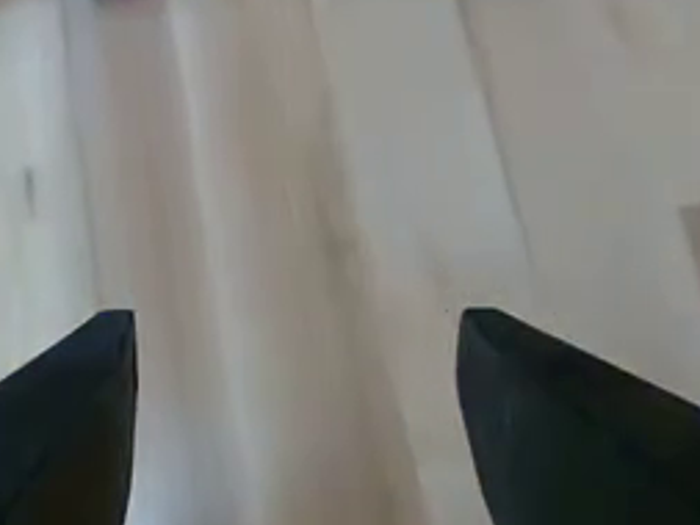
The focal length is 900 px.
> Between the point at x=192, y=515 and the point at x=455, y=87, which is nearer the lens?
the point at x=192, y=515
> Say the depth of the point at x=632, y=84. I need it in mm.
277 millimetres
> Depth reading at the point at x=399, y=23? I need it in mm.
278 millimetres
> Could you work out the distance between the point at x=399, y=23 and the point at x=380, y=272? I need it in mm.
80 millimetres
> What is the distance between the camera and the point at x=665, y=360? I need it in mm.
256 millimetres
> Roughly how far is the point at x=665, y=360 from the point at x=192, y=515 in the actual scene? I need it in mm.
132 millimetres
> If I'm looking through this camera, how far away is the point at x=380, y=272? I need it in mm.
257 millimetres
